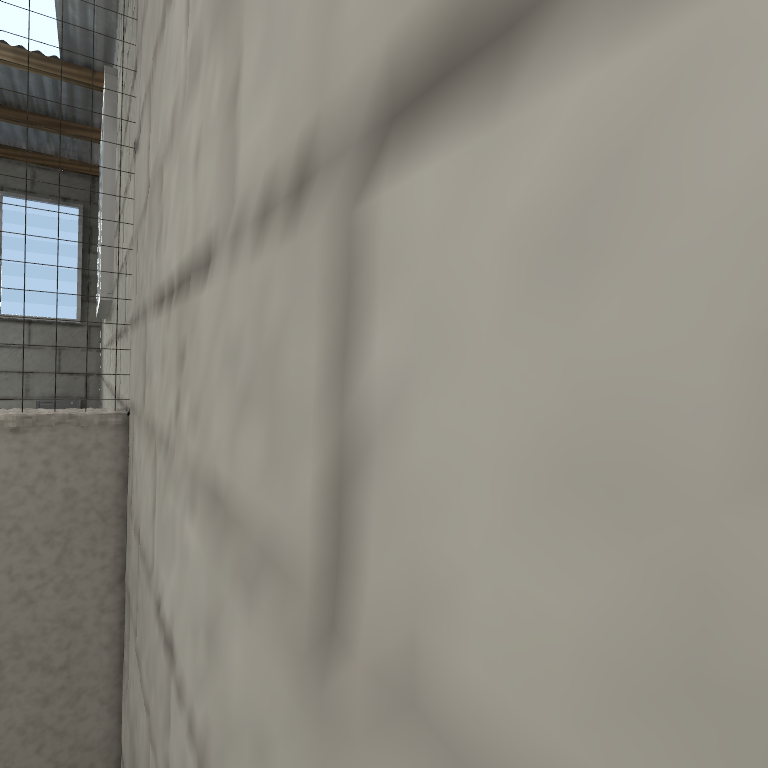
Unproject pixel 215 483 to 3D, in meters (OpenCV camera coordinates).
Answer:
(-0.134, 0.079, 0.396)

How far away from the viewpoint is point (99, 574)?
1172 millimetres

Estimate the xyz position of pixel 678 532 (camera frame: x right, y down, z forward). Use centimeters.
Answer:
(5.1, 2.6, 8.6)

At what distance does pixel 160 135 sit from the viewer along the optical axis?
0.76m

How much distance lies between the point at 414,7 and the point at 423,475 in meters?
0.15

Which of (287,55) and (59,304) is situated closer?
(287,55)

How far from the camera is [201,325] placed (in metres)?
0.45

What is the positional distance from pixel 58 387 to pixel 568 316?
16.023 feet

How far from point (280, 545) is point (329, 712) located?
8.3 cm

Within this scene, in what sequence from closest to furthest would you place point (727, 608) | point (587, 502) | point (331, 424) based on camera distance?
point (727, 608)
point (587, 502)
point (331, 424)

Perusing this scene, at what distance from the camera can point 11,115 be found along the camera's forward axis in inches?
128.21

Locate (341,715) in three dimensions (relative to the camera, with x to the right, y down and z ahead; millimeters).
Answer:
(-16, 126, 189)

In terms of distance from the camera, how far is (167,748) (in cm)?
57.4

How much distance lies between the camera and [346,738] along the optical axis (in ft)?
0.61

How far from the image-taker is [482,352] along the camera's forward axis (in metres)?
0.13

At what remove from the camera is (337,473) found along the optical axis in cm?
20.5

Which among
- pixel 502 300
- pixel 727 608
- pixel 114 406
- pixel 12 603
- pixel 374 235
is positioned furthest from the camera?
pixel 114 406

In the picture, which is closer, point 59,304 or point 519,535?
point 519,535

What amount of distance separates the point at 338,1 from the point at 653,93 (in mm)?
174

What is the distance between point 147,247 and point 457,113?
867 millimetres

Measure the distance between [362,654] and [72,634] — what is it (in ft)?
4.25

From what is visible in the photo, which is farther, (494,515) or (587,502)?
(494,515)

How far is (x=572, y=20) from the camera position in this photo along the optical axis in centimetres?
10.9
